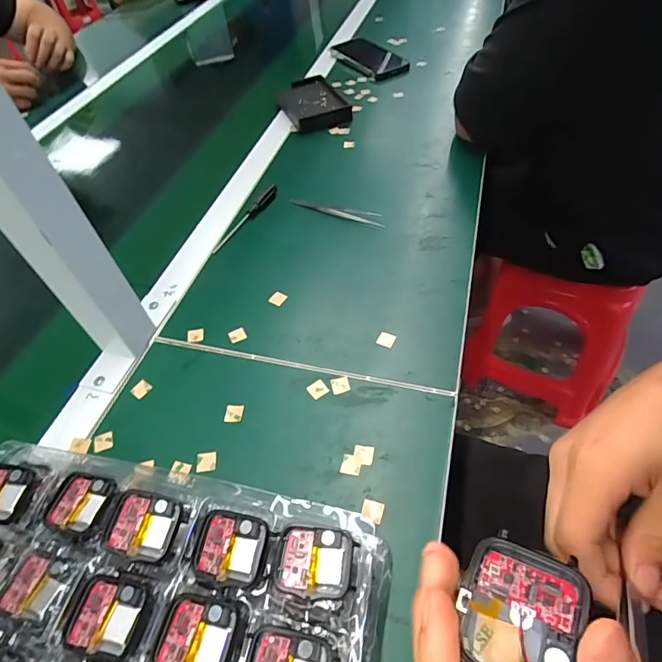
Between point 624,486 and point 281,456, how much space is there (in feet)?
0.760

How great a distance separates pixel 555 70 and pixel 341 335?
1.432 ft

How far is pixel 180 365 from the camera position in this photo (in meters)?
0.421

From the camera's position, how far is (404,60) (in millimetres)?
810

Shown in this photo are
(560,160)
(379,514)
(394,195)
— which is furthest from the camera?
(560,160)

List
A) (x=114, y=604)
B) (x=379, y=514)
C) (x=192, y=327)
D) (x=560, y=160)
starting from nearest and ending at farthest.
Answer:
(x=114, y=604) → (x=379, y=514) → (x=192, y=327) → (x=560, y=160)

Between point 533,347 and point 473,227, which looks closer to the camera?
point 473,227

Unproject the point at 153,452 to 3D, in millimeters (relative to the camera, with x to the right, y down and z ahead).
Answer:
(-147, 101, 365)

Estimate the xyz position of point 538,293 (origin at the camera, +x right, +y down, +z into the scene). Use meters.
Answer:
(0.431, -0.078, 0.916)

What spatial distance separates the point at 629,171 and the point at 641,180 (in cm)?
3.0

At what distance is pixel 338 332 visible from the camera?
0.427 m

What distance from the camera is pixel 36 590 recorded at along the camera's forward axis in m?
0.269

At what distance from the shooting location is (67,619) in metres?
0.249

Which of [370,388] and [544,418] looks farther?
[544,418]

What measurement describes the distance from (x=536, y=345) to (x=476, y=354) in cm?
30.9

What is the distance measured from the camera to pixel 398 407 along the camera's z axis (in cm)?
37.1

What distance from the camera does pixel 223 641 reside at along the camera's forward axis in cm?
23.1

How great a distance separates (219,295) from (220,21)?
1.105 m

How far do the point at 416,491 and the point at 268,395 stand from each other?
0.149 metres

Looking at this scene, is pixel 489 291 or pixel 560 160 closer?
pixel 560 160

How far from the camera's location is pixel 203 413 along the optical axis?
385mm

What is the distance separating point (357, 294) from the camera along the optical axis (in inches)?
18.15

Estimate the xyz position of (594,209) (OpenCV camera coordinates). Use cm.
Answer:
(43.1, -19.9, 72.3)
